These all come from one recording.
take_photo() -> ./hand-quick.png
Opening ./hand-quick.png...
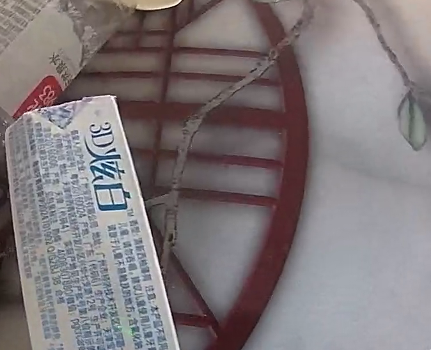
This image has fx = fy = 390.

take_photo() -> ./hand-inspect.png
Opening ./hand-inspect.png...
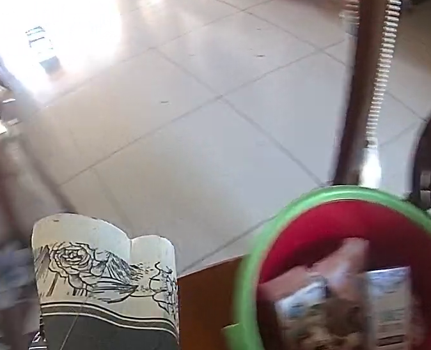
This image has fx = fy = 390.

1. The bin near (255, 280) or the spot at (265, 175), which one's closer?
The bin near (255, 280)
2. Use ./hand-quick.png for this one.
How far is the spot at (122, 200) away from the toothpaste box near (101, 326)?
3.2 cm
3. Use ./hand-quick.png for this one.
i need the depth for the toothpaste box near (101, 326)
8.3 cm
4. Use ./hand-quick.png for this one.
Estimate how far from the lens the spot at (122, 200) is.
9.8 cm
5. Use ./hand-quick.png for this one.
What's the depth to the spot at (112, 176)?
10.0 cm
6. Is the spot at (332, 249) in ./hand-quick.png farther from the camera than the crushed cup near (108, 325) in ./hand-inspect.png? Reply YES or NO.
YES
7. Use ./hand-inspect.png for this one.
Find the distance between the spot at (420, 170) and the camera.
42.3 cm
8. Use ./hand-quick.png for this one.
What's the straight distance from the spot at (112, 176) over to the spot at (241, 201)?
6.3 cm
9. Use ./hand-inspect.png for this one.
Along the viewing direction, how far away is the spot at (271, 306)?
38.3 cm
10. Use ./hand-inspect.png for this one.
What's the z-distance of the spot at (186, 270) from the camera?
110.4 cm
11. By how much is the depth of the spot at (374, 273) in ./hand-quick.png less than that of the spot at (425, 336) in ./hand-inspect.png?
24.2 cm
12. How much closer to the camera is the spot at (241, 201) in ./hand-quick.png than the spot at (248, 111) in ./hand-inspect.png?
137.5 cm
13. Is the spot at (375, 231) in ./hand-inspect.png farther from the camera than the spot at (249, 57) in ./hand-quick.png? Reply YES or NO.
YES
